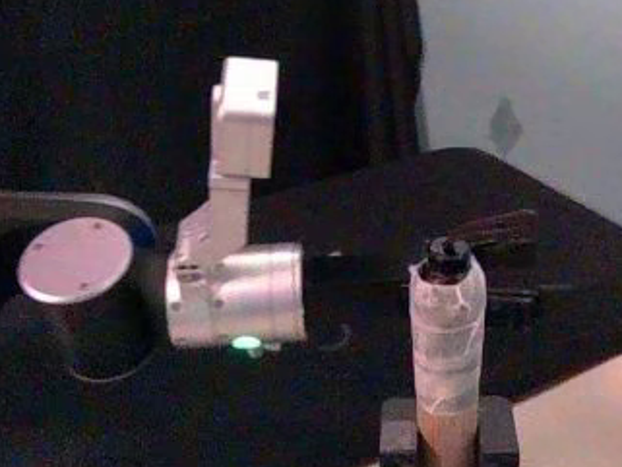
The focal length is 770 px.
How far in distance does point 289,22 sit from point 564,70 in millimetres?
382

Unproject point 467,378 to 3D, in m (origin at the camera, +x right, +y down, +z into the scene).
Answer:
(0.030, 0.027, 0.143)

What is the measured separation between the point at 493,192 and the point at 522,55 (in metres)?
0.157

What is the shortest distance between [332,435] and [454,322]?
0.415 metres

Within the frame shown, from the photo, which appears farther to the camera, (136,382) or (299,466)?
(136,382)

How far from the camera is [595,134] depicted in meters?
0.738

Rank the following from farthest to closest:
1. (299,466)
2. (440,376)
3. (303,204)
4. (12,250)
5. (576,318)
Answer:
(303,204) → (576,318) → (299,466) → (12,250) → (440,376)

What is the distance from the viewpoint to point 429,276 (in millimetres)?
137

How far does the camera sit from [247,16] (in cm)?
95.4

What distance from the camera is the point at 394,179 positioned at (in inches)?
35.76

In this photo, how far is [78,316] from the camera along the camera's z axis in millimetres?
419

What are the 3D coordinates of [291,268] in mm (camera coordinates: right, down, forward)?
(-10, 19, 433)

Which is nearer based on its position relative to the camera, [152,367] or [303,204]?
[152,367]

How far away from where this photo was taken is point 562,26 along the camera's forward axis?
0.732 meters

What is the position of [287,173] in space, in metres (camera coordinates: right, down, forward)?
(-0.029, -0.083, 1.051)

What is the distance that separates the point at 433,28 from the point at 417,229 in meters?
0.331

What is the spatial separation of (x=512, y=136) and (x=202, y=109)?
1.260ft

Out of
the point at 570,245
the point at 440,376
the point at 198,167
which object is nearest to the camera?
the point at 440,376

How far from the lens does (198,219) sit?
412 millimetres

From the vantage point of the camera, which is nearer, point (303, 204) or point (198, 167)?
point (303, 204)

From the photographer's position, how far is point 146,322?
1.465ft

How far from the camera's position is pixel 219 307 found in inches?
16.95

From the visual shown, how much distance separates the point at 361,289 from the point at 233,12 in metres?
0.599
